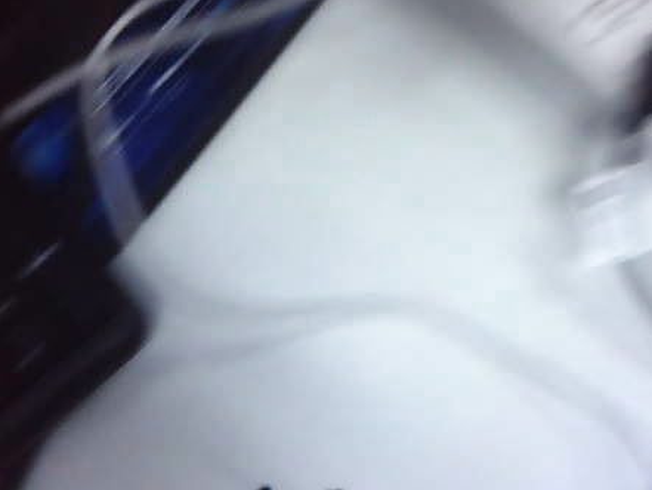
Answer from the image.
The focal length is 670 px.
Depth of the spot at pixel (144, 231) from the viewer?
Roughly 268 mm
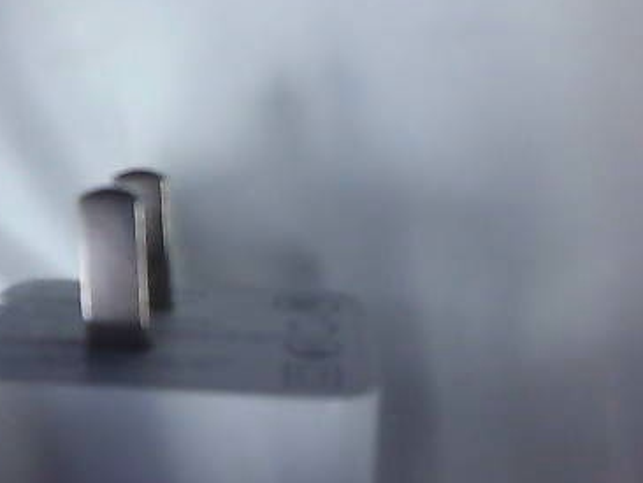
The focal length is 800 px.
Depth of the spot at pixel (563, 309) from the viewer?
Roughly 108 mm
